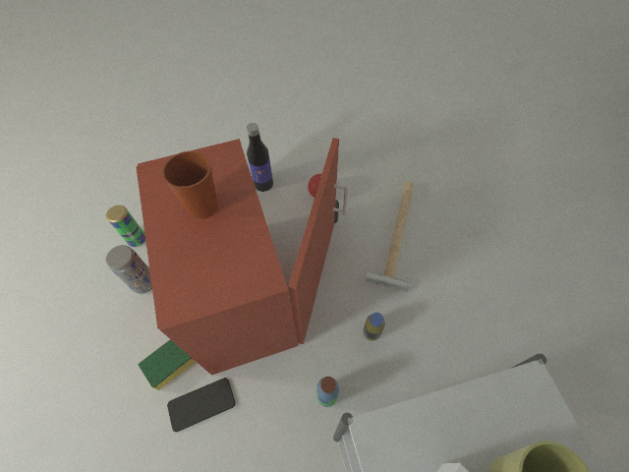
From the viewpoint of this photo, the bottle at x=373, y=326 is 88.6 centimeters away.
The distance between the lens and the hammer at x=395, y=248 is 105.1 centimeters.
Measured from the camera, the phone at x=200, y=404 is 87.5 centimeters away.
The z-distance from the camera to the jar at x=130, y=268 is 91.0 centimeters.
